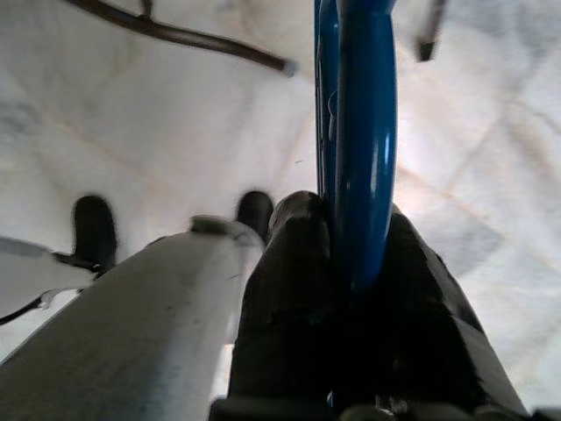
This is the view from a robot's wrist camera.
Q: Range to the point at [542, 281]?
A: 24.3 inches
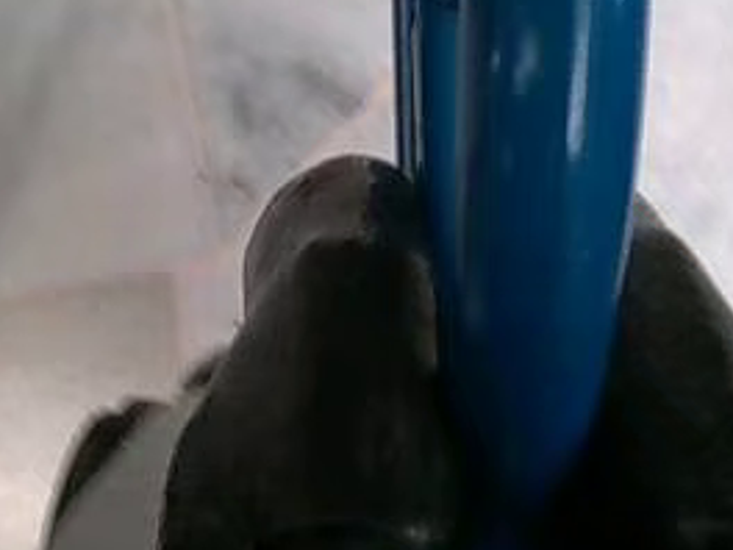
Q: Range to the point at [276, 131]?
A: 24.8 inches
